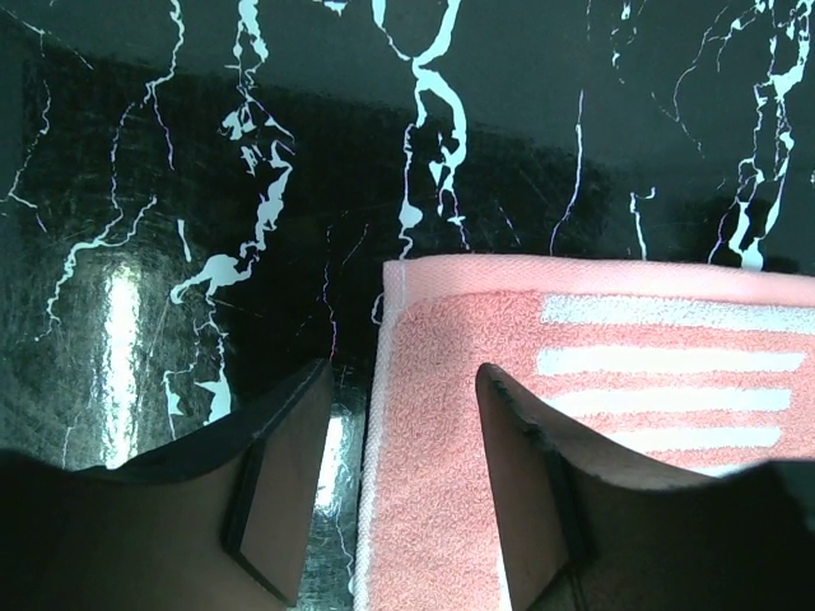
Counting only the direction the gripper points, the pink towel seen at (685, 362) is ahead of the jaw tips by 1.0 inches.
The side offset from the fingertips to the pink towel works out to 4.3 inches to the right.
